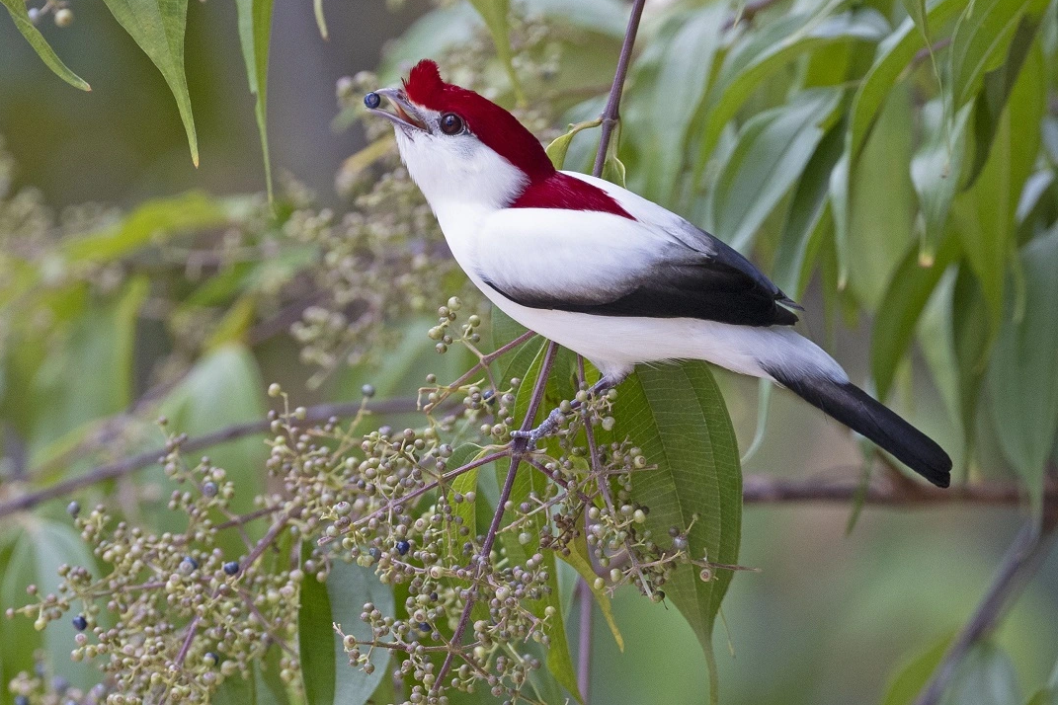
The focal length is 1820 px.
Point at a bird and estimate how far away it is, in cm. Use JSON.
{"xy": [610, 263], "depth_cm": 38.3}
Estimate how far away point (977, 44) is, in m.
0.40
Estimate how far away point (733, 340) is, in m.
0.39
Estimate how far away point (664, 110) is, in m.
0.49
